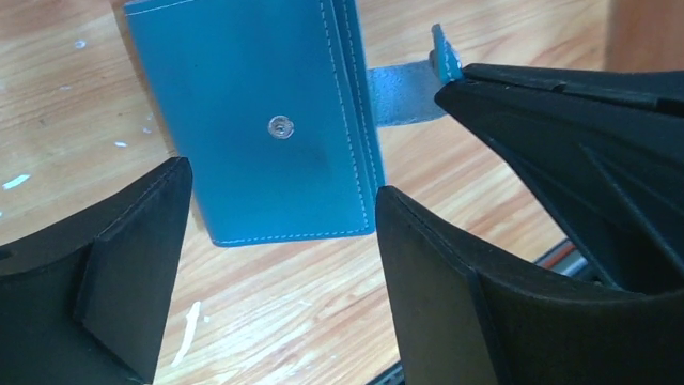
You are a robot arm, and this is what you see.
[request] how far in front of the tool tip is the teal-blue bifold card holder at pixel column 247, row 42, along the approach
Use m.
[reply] around 0.038 m
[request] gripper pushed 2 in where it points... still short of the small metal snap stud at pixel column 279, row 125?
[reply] no
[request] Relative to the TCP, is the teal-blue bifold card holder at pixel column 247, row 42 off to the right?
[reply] no
